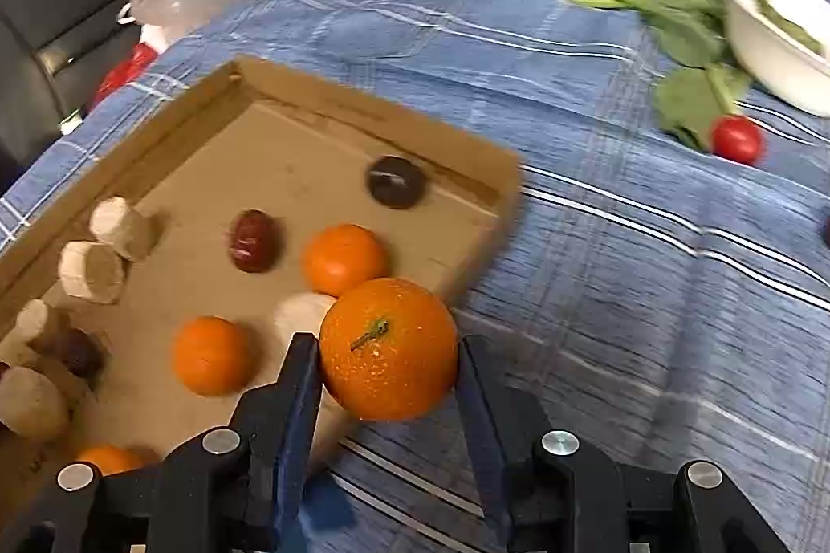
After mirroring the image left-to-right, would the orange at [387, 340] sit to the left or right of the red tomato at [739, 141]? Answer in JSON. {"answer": "right"}
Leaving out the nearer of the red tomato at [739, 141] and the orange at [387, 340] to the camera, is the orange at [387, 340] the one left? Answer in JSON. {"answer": "no"}
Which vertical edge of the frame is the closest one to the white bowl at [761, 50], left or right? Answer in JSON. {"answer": "right"}
